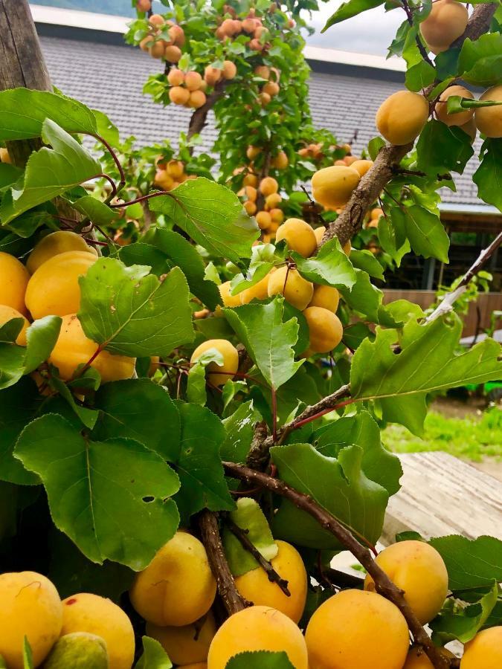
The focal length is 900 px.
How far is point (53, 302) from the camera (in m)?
0.506
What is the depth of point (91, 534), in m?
0.457
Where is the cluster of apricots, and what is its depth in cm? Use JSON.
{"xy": [163, 39], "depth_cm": 216.4}
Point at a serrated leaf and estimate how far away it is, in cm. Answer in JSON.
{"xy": [103, 491], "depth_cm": 46.7}
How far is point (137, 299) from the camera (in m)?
0.480
